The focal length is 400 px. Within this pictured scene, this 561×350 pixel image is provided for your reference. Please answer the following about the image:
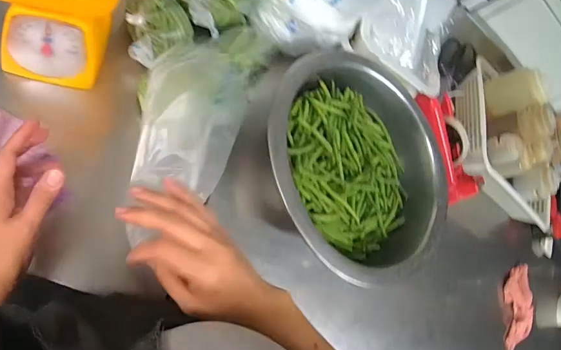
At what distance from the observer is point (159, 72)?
1.208 ft

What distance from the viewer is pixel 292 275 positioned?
52.0 cm

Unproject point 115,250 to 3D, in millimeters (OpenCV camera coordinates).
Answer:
(-183, 83, 410)

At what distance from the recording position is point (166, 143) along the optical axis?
363 millimetres

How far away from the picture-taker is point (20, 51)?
36.6cm

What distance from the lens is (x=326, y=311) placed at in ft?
1.750

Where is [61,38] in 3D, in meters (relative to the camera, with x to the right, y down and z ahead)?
(-0.220, -0.157, 0.364)

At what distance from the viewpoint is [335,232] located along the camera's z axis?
0.505m

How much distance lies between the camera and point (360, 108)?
22.11 inches

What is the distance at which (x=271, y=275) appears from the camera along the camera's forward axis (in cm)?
50.8

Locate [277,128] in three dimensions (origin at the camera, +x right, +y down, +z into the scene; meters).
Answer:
(-0.002, -0.050, 0.435)

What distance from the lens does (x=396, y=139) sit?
0.610 meters

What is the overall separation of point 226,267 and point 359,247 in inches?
10.53
